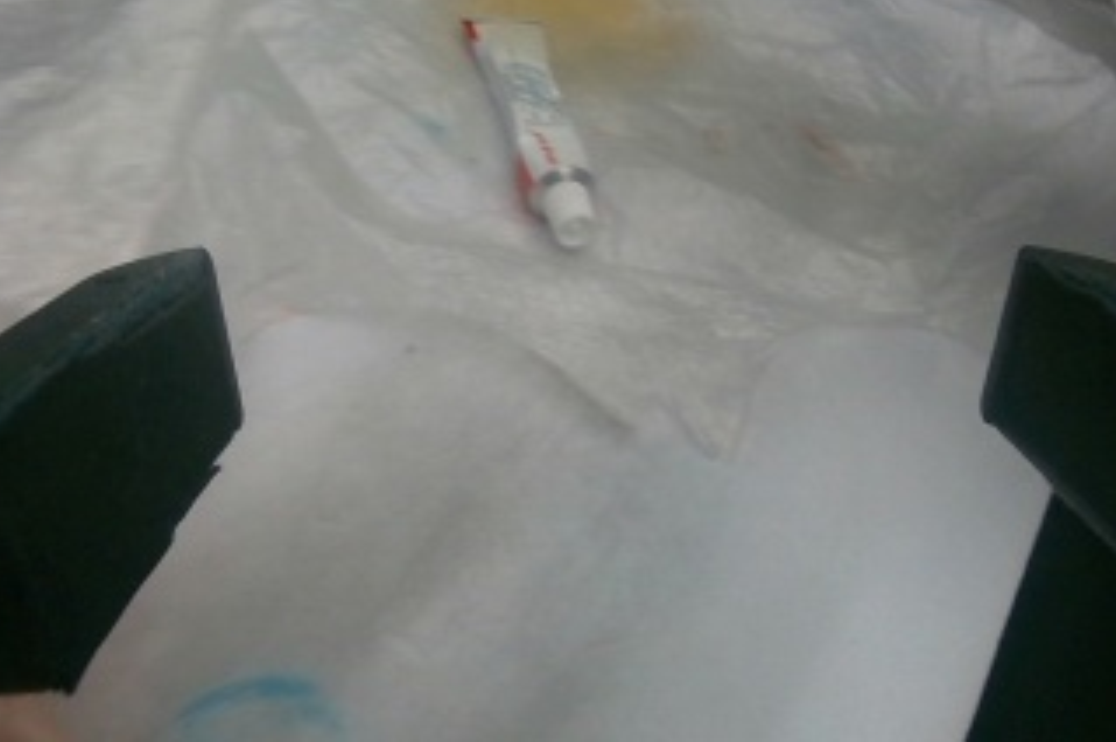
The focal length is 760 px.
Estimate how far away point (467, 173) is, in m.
0.253
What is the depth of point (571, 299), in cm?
22.7
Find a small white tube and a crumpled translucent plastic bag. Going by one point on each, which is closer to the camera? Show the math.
Small white tube: pixel (533, 120), depth ~ 25.8 cm
Crumpled translucent plastic bag: pixel (883, 127), depth ~ 30.5 cm
Depths: 25.8 < 30.5
Closer: small white tube
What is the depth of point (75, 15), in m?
0.271
